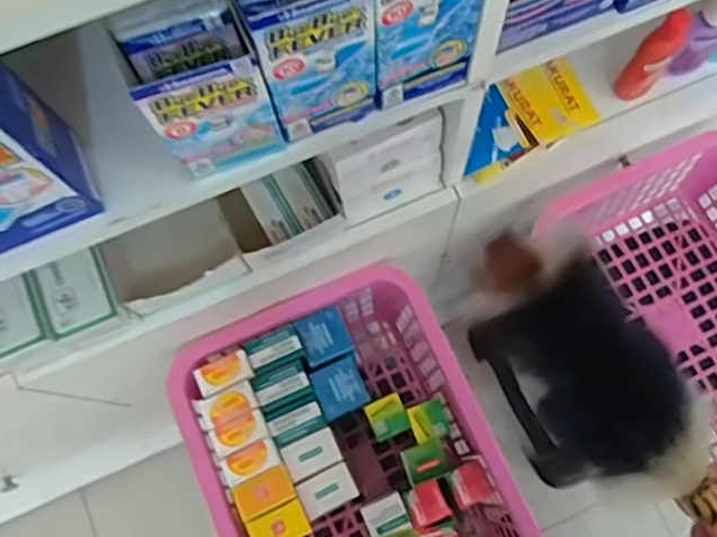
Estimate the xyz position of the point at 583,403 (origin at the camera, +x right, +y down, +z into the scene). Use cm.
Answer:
(14.6, 8.7, 42.4)

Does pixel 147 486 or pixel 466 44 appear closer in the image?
pixel 466 44

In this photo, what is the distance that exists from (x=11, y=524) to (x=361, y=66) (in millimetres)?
1211

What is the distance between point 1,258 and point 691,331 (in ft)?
2.688

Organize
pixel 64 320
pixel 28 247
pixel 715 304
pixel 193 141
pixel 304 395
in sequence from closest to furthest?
pixel 193 141 → pixel 28 247 → pixel 64 320 → pixel 304 395 → pixel 715 304

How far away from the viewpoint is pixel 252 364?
2.554 feet

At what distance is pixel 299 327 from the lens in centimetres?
80.0

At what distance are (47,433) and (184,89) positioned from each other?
1020mm

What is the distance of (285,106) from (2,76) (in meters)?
0.167

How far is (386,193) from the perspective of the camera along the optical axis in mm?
700

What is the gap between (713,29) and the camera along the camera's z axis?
66.4cm

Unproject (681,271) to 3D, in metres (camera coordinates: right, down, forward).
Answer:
(0.455, 0.005, 0.910)

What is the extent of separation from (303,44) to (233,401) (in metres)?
0.472

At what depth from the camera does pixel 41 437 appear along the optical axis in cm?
121.1

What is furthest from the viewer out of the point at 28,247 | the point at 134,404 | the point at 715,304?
the point at 134,404

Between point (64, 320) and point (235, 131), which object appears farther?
point (64, 320)

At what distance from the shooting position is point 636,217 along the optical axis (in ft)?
3.034

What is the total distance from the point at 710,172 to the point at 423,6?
2.121 ft

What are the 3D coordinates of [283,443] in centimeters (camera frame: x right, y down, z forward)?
(-8.4, 19.7, 75.9)

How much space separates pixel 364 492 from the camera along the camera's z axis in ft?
2.879

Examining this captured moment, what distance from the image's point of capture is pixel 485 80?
0.521m

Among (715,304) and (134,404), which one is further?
(134,404)

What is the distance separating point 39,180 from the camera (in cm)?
43.4
